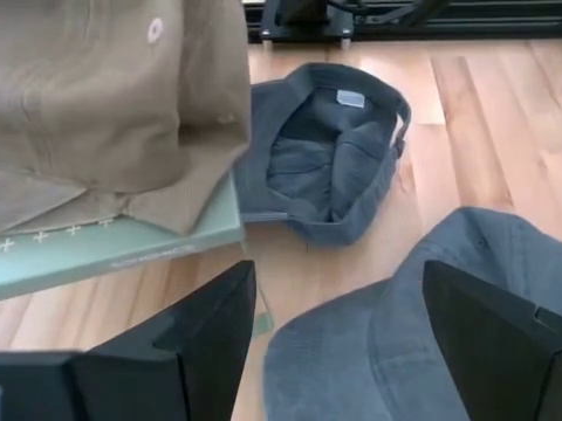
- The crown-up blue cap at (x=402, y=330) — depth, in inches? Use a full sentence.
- Seen from the camera, the crown-up blue cap at (x=402, y=330) lies at a depth of 9.6 in.
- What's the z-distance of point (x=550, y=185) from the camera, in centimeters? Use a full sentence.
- From the viewpoint of this photo, point (x=550, y=185) is 36.1 cm away.
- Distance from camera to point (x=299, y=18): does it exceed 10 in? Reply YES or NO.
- YES
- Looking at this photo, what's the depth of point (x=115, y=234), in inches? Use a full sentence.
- Along the camera's viewing axis, point (x=115, y=234) is 7.5 in out.
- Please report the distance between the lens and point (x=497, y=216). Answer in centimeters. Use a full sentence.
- Point (x=497, y=216) appears at a camera distance of 28.3 cm.
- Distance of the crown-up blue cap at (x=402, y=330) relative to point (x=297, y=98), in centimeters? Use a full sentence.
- The distance separating point (x=297, y=98) and the crown-up blue cap at (x=402, y=330) is roughly 25.7 cm.
